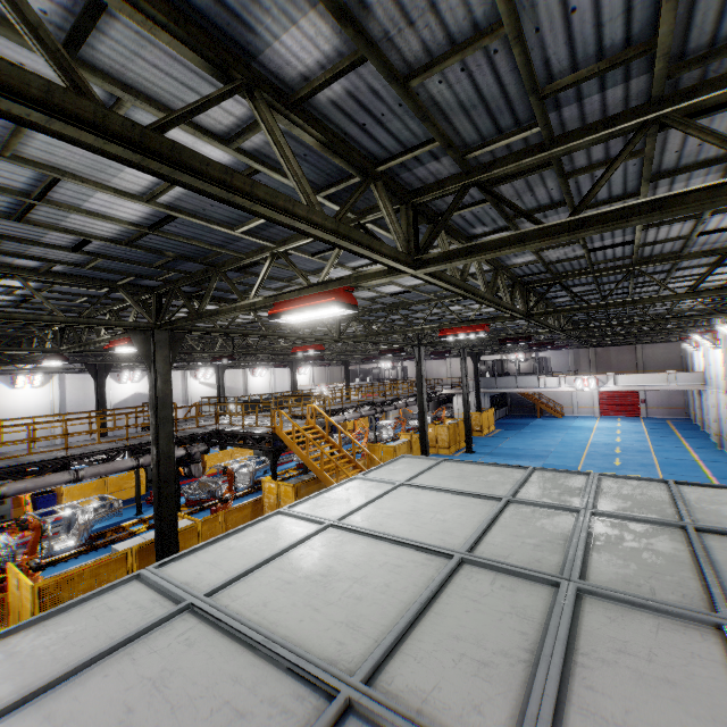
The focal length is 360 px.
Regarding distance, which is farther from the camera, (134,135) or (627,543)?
(627,543)

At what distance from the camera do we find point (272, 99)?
3.15 m

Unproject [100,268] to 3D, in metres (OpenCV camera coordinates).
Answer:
(-5.67, -2.05, 7.84)

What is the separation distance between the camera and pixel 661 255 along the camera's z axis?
30.1ft

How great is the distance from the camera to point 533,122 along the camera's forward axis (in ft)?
12.8

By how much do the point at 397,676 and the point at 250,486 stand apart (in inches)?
808

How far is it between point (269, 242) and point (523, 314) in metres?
7.92

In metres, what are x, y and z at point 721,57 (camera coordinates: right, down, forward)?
(3.05, -2.60, 3.09)

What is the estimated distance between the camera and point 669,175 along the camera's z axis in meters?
5.07

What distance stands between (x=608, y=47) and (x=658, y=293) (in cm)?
1516

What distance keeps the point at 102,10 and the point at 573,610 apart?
224 inches

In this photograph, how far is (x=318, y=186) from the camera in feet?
16.4

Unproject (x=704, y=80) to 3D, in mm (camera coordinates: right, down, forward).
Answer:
(3223, -2676, 3432)

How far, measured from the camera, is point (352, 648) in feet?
9.20

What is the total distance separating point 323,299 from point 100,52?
144 inches

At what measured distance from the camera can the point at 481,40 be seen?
2.80m

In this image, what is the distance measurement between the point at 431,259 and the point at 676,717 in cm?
469

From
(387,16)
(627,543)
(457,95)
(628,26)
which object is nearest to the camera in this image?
(387,16)

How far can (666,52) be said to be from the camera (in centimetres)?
301

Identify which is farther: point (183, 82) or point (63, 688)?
point (183, 82)

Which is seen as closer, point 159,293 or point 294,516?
point 294,516

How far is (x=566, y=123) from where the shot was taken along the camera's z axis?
3.95m

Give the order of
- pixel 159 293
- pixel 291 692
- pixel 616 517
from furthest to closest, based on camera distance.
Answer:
pixel 159 293
pixel 616 517
pixel 291 692
